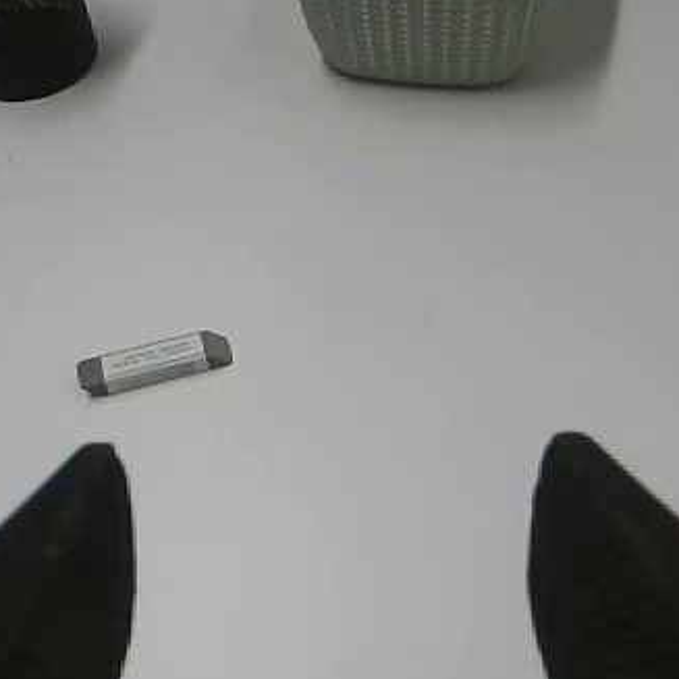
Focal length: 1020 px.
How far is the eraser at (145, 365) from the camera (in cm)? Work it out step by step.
Physical span: about 6.5 cm
Opposite edges: (79, 382), (230, 344)
Span in pixels = sqrt((230 - 79)^2 + (382 - 344)^2) = 156 px
Distance from the camera = focal length * physical span / span in pixels = 1020 * 6.5 / 156 = 42.5 cm
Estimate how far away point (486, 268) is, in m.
0.466
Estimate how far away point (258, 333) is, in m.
0.452
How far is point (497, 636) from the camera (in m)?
0.358
